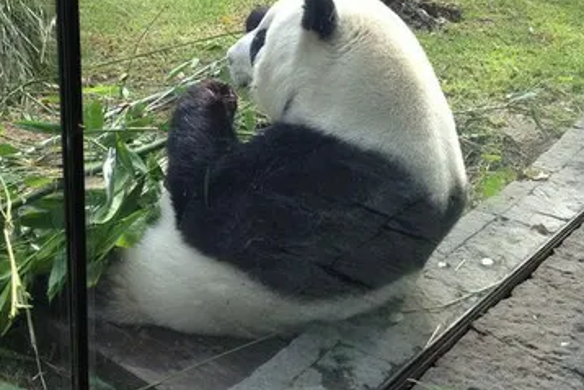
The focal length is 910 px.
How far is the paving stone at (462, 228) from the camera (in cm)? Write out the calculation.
Opposite edges: (438, 252), (486, 208)
Actual size: about 18.0 cm
Size in the image = sqrt((486 - 438)^2 + (252 - 208)^2) = 65 px
Distance from the camera = focal length * actual size / size in the image = 910 * 18.0 / 65 = 252.0 cm
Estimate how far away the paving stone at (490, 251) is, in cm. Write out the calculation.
Opposite edges: (461, 288), (543, 224)
Actual size: about 30.8 cm
Size in the image = sqrt((543 - 461)^2 + (288 - 224)^2) = 104 px
Distance from the camera = focal length * actual size / size in the image = 910 * 30.8 / 104 = 269.5 cm
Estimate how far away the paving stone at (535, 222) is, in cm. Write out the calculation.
Opposite edges: (500, 216), (562, 228)
Actual size: about 20.4 cm
Size in the image = sqrt((562 - 500)^2 + (228 - 216)^2) = 63 px
Distance from the camera = focal length * actual size / size in the image = 910 * 20.4 / 63 = 294.7 cm
